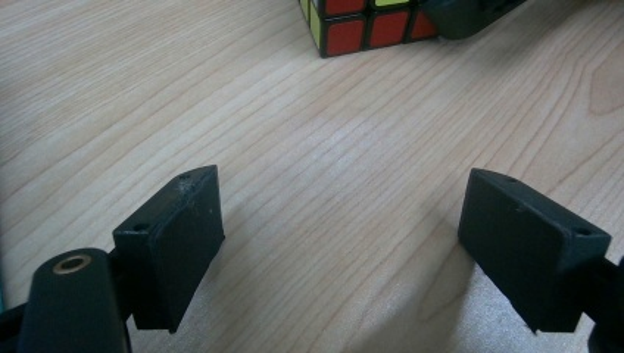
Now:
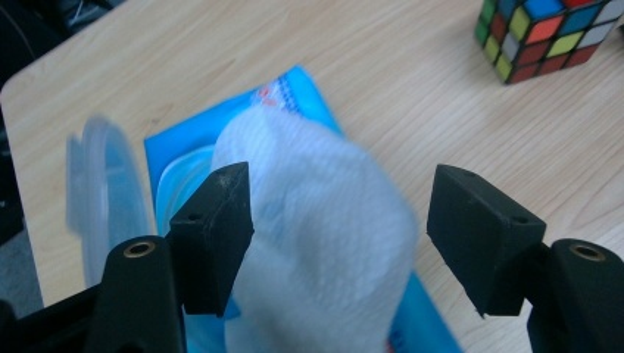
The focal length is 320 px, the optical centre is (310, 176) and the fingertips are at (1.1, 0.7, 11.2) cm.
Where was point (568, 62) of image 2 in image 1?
[408, 34]
